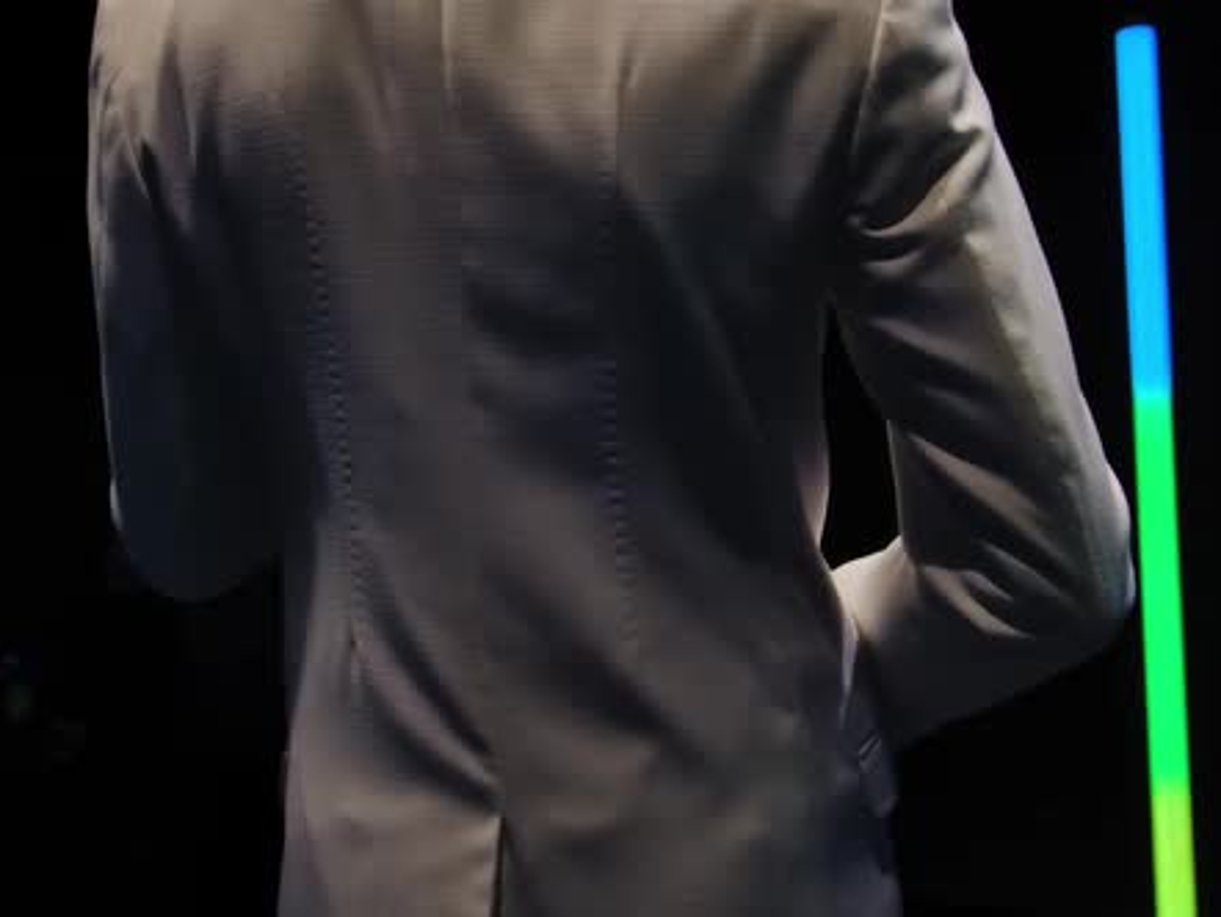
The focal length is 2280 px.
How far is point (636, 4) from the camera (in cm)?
106.7
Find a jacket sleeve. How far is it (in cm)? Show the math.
Position in the image: (164, 352)
Endpoints: (114, 31), (208, 595)
Size in the image = √((208 - 114)² + (595 - 31)²) = 572 px
Real size ≈ 29.4 cm
Depth = focal length × real size / size in the image = 2280 × 29.4 / 572 = 117.2 cm
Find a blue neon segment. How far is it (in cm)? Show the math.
Position in the image: (1145, 208)
Endpoints: (1136, 26), (1153, 393)
Size in the image = √((1153 - 1136)² + (393 - 26)²) = 367 px
Real size ≈ 33.2 cm
Depth = focal length × real size / size in the image = 2280 × 33.2 / 367 = 206.3 cm
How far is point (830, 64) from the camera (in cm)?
105.6
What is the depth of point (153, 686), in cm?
286.5
